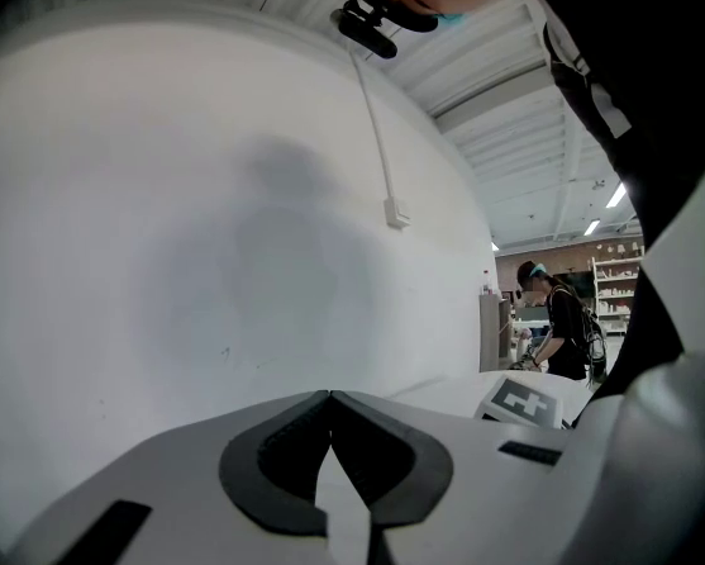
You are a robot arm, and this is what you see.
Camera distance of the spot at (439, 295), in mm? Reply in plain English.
The spot at (439, 295) has a depth from the camera of 814 mm.
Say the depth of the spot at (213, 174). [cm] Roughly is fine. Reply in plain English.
The camera sees the spot at (213, 174) at a depth of 30 cm.
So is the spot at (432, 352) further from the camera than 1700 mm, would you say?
no
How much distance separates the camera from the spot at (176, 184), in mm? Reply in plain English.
The spot at (176, 184) appears at a camera distance of 250 mm.
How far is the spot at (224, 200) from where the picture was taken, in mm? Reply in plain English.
Seen from the camera, the spot at (224, 200) lies at a depth of 309 mm.
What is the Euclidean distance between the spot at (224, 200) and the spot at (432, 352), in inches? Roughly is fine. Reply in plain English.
The spot at (224, 200) and the spot at (432, 352) sit about 33 in from each other.
